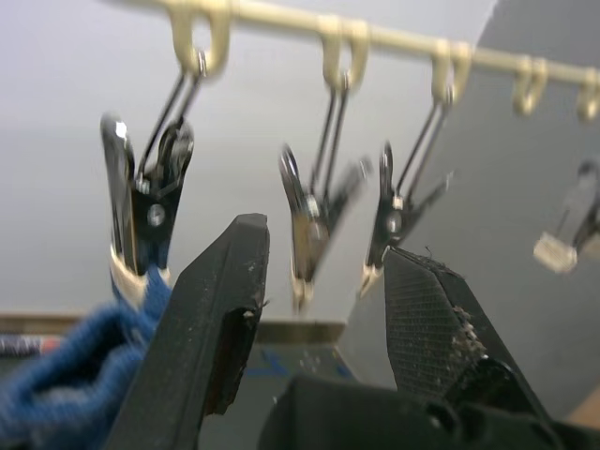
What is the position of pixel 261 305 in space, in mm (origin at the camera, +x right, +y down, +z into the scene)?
(-7, 15, 70)

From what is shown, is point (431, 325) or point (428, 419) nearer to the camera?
point (428, 419)

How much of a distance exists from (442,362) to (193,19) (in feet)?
0.603

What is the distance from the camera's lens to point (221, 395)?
0.067m

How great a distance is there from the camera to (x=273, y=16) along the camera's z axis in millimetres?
188

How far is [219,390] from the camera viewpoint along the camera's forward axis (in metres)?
0.067

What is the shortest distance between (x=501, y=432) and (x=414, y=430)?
11 millimetres

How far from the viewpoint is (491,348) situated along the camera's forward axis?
0.212 ft

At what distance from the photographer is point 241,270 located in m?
0.072

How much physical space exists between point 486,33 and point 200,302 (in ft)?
3.077

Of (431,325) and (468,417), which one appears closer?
(468,417)

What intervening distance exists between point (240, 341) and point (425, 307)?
4.0cm

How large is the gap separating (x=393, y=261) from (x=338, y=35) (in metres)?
0.151

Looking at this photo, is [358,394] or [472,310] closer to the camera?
[358,394]

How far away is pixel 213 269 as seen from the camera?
0.074m

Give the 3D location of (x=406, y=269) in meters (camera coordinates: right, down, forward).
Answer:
(0.026, 0.011, 0.091)

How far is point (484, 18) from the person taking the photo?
0.780 metres

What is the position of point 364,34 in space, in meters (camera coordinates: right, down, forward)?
(0.036, -0.107, 0.203)

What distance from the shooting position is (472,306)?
0.074 m

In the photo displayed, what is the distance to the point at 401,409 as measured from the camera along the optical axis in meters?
0.051

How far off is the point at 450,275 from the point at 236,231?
5.0 cm
